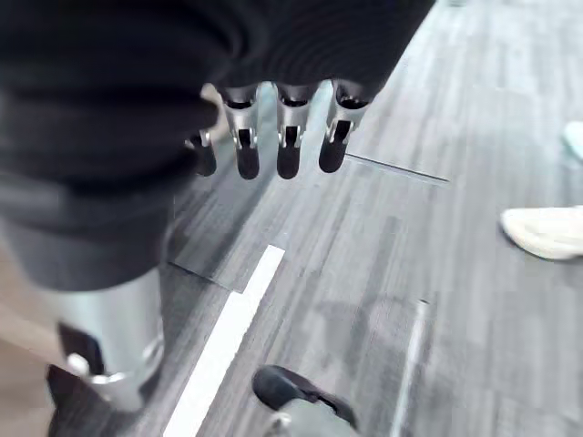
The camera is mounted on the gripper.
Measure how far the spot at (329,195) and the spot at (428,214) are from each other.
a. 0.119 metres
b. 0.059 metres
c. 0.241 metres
c.
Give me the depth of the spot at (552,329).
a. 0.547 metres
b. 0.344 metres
a.
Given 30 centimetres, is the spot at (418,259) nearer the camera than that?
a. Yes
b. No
b.
